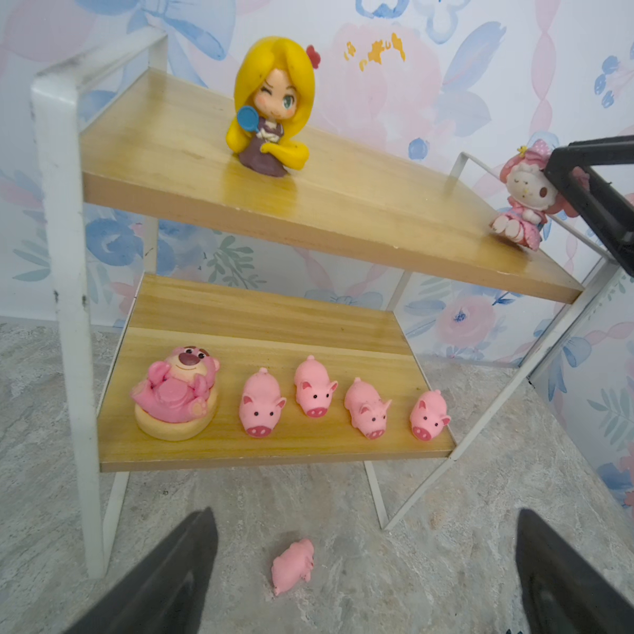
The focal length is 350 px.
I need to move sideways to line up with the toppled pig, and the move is 2.6 inches left.
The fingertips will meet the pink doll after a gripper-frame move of 4.1 inches right, 2.3 inches up and 7.1 inches forward.
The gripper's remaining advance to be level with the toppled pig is 5.6 inches.
